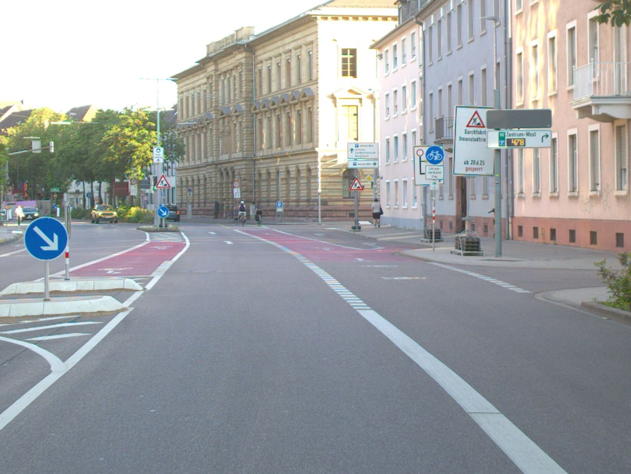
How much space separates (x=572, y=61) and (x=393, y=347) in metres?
36.3

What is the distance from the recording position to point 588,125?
49.0 metres

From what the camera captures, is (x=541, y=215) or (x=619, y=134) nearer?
(x=619, y=134)

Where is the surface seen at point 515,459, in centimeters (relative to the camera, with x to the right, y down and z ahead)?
(120, 133, 934)

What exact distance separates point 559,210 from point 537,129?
11.4 meters

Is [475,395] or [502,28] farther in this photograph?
[502,28]

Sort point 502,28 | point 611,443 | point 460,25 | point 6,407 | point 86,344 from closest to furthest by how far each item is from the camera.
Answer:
point 611,443, point 6,407, point 86,344, point 502,28, point 460,25

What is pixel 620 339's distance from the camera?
17848 millimetres

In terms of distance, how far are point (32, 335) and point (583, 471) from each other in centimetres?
1015

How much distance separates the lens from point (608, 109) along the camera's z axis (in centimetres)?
4235

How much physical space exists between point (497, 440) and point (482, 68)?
5910cm

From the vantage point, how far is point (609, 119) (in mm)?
44215

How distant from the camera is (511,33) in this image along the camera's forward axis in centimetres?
6140

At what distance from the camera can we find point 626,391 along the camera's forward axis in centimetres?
1296

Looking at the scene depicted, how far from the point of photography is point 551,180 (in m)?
55.4

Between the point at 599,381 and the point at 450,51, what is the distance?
64.5m

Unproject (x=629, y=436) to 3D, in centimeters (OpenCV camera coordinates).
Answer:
(211, 133, 1041)

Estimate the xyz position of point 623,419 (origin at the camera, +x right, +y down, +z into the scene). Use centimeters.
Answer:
(224, 132, 1130)

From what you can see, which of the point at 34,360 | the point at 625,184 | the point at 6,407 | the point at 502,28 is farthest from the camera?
the point at 502,28

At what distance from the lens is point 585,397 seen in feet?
41.4

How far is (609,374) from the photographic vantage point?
46.4 feet

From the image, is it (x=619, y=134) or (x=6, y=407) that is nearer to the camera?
(x=6, y=407)

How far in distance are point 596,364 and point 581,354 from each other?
101 centimetres
